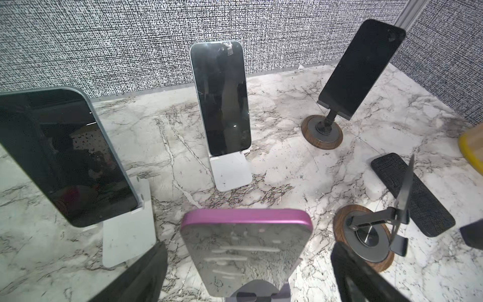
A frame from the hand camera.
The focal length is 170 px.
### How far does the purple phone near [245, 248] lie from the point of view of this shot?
9.7 cm

